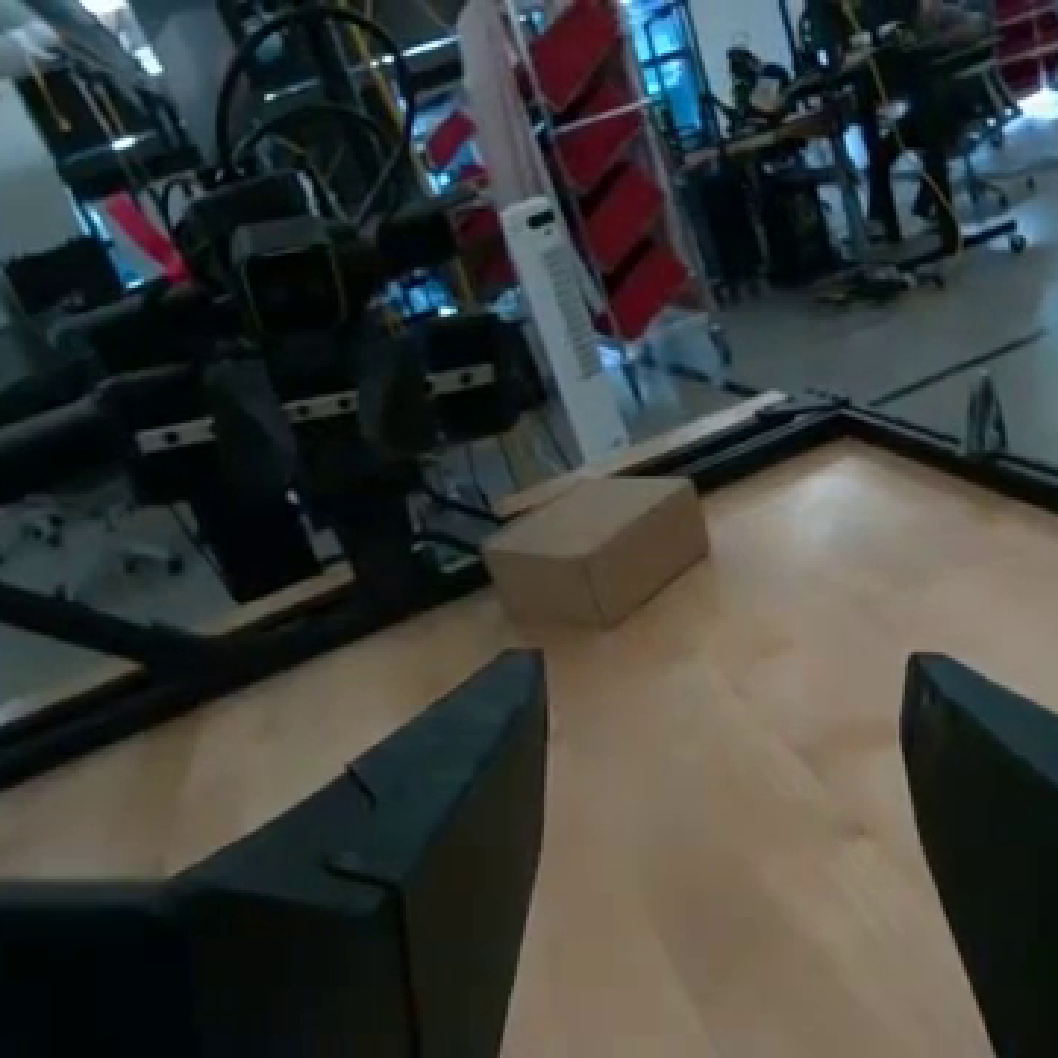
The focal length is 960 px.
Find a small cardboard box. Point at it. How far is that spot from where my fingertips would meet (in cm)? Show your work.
Where the fingertips would meet: at (717, 695), depth ≈ 10.9 cm
Small cardboard box: at (598, 548), depth ≈ 56.7 cm
Ahead = object depth - fingertip depth = 56.7 - 10.9 = 45.8 cm
Right of the fingertips ≈ -2.6 cm
Down from the fingertips ≈ -0.9 cm
Distance = √(ahead² + right² + down²) = √(45.8² + (-2.6)² + (-0.9)²) = 45.9 cm
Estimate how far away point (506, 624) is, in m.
0.629
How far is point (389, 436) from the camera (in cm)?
42.9
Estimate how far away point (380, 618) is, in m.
0.693
